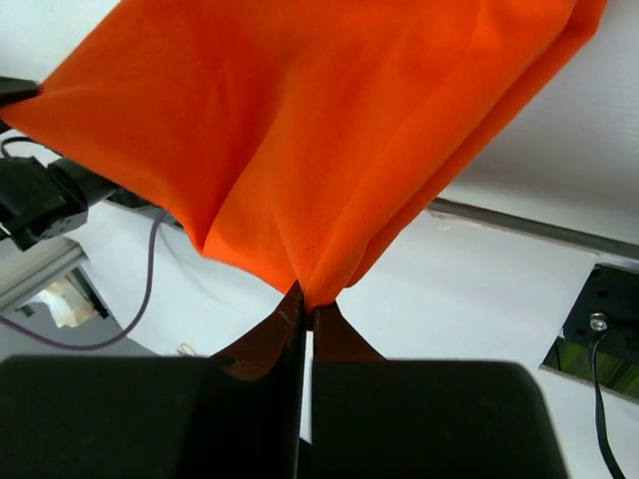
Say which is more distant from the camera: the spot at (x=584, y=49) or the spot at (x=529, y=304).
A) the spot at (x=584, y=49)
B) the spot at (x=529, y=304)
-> B
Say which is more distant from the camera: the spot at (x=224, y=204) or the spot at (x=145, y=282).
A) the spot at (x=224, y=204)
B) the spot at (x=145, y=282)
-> B
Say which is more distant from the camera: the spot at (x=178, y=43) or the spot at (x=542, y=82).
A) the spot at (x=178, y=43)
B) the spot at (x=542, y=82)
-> A
